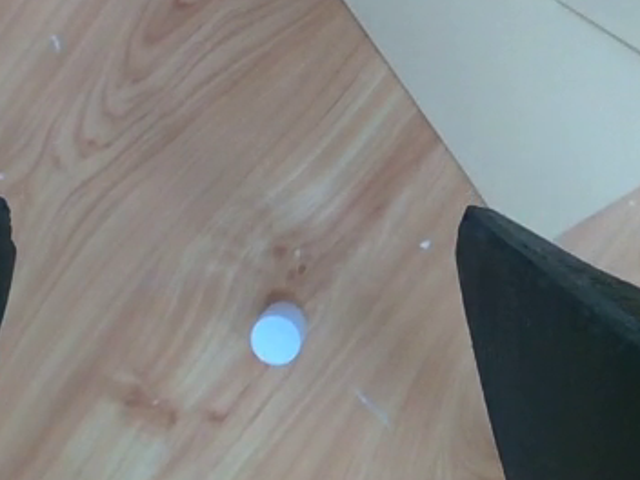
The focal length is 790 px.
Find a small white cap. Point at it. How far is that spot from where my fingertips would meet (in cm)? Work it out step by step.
Where the fingertips would meet: pixel (234, 222), depth ≈ 14.9 cm
Small white cap: pixel (282, 322), depth ≈ 30.5 cm
Ahead = object depth - fingertip depth = 30.5 - 14.9 = 15.6 cm
Right of the fingertips ≈ 1.7 cm
Down from the fingertips ≈ 5.8 cm
Distance = √(ahead² + right² + down²) = √(15.6² + 1.7² + 5.8²) = 16.7 cm
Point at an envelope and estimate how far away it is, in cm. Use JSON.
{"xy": [566, 50], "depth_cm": 29.4}
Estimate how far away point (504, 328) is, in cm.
12.3
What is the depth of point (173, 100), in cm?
32.8
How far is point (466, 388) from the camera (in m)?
0.31
